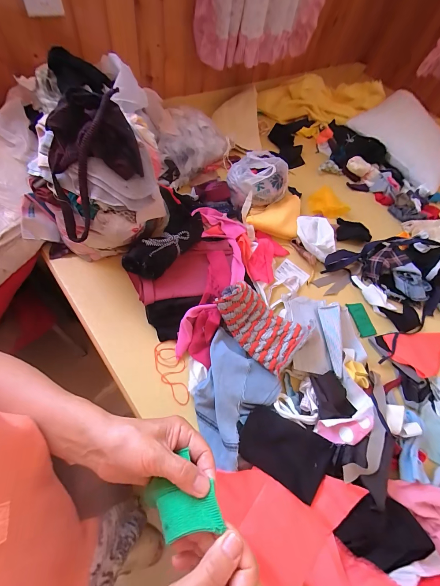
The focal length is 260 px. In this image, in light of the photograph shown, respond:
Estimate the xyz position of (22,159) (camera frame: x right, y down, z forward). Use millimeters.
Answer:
(-531, -360, 703)

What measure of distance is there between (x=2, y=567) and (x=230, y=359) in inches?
17.53

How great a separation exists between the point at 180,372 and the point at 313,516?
0.374 m

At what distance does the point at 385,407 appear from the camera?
1.874 feet

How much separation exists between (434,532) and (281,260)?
684 mm

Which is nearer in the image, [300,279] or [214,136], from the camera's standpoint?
[300,279]

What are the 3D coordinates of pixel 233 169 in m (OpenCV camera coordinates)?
(0.044, -0.413, 0.876)

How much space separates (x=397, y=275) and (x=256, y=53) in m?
1.060

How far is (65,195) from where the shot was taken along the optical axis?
54.3cm

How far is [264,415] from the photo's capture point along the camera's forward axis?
0.561 m

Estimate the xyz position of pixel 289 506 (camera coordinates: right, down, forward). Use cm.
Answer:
(13.2, 40.4, 49.3)

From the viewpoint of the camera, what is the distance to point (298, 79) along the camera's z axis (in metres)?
1.295

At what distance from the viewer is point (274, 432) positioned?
542mm

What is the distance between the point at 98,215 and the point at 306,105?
1219 millimetres

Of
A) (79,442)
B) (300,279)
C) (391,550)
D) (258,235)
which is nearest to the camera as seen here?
(79,442)

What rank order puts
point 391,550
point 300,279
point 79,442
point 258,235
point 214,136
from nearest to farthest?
point 79,442, point 391,550, point 300,279, point 258,235, point 214,136

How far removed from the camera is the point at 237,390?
0.565 m

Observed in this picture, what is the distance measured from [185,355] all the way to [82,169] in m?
0.449

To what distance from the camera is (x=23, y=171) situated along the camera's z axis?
27.42 inches

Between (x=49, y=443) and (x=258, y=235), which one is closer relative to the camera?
(x=49, y=443)

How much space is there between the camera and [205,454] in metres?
0.249

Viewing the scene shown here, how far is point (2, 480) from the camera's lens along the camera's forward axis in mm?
194

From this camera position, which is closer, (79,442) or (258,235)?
(79,442)
